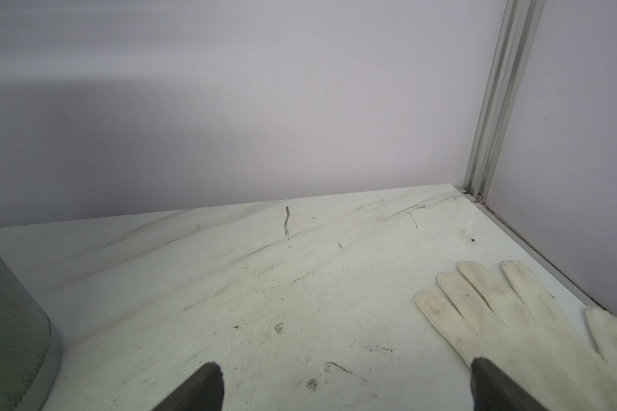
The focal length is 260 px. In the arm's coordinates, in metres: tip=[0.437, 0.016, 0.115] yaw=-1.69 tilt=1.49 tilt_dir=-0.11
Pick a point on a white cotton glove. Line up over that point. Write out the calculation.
White cotton glove: at (603, 391)
Where the gripper would land: below the image
Error right in the image ~ 0.176 m
Error up in the image ~ 0.040 m
Image right, in the arm's axes = (cos(yaw), sin(yaw)) = (cos(-1.69), sin(-1.69)) = (-0.119, -0.993)
Image up, in the arm's axes = (-sin(yaw), cos(yaw)) = (0.993, -0.119)
Move = error right * image right + error up * image up = 0.176 * (-0.119, -0.993) + 0.040 * (0.993, -0.119) = (0.019, -0.180) m
Goal = tip + move = (0.437, 0.016) + (0.019, -0.180) = (0.456, -0.164) m
Distance to move = sqrt(0.019**2 + (-0.180)**2) = 0.181 m
Lined up before the move (within 0.02 m)? 0.181 >= 0.02, so no
